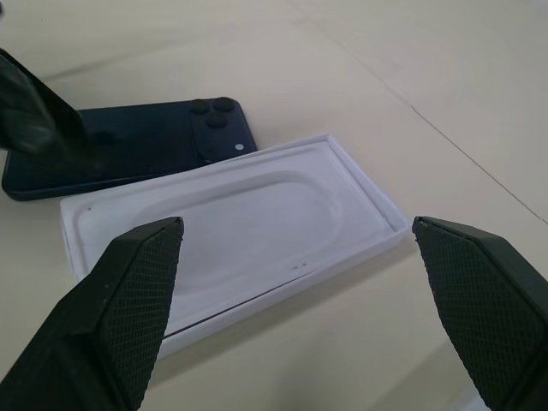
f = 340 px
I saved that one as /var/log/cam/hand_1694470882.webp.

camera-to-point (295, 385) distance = 15 centimeters
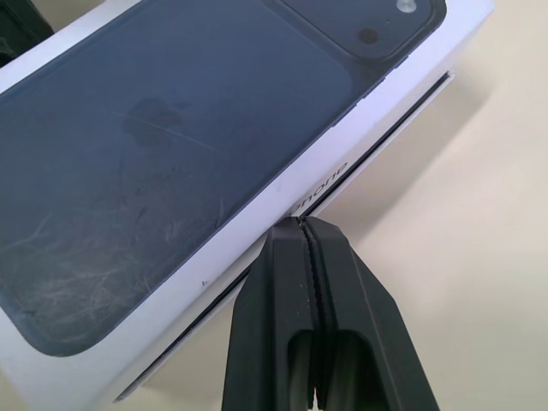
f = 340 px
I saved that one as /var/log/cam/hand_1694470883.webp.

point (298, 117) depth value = 10 centimeters
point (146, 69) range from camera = 10 centimeters
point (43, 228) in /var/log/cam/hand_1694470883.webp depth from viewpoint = 9 centimeters
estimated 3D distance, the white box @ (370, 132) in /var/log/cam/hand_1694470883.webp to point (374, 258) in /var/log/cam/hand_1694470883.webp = 6 centimeters
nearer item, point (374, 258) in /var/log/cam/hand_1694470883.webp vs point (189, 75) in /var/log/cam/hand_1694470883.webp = point (189, 75) in /var/log/cam/hand_1694470883.webp
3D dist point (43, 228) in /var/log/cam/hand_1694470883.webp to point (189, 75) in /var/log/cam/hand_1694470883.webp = 6 centimeters
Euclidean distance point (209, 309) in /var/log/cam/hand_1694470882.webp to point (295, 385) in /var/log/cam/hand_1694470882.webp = 5 centimeters
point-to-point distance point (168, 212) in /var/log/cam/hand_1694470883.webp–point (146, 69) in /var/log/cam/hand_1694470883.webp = 5 centimeters
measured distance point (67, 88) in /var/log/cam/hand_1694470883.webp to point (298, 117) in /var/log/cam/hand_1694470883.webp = 7 centimeters
